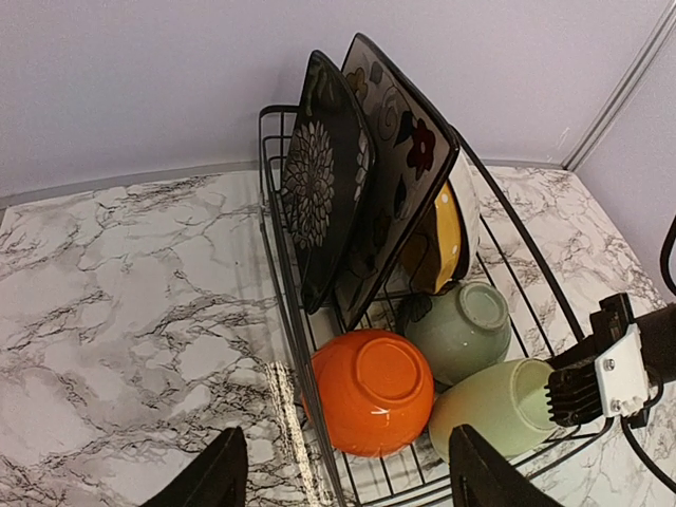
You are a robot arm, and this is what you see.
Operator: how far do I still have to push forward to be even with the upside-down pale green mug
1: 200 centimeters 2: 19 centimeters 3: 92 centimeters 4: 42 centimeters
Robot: 2
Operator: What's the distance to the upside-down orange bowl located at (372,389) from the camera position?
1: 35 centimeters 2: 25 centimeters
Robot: 2
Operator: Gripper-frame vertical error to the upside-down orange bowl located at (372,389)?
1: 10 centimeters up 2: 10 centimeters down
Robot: 2
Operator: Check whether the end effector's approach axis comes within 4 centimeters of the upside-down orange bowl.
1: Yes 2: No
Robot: 2
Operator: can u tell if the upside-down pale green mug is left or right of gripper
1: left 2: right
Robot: 2
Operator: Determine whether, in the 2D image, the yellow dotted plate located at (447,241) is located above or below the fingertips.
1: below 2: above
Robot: 2
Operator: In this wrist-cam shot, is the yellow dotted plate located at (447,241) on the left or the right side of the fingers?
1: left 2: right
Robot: 2
